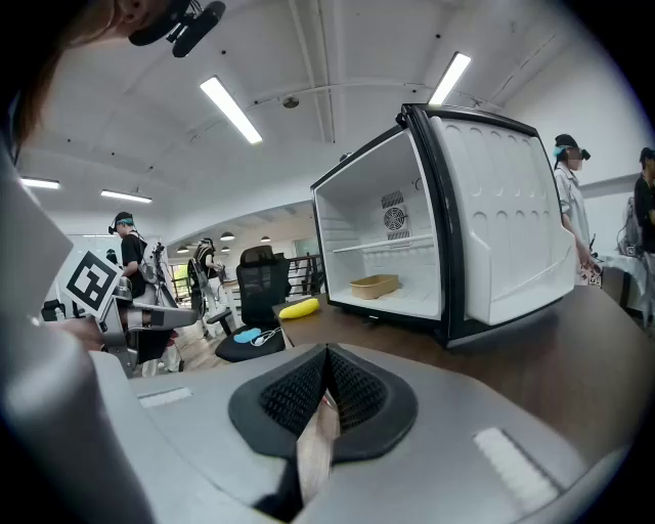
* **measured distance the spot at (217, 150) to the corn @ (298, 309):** 3.93 metres
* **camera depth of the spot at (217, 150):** 2.47 metres
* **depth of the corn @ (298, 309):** 0.57 metres
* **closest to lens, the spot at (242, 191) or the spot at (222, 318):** the spot at (222, 318)
